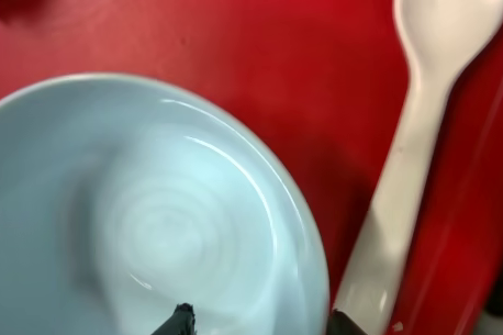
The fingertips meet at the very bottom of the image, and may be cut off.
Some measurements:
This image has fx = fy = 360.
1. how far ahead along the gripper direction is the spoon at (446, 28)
53 mm
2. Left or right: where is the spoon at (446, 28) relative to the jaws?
right
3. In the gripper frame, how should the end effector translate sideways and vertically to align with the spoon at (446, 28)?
right: 59 mm, then up: 73 mm
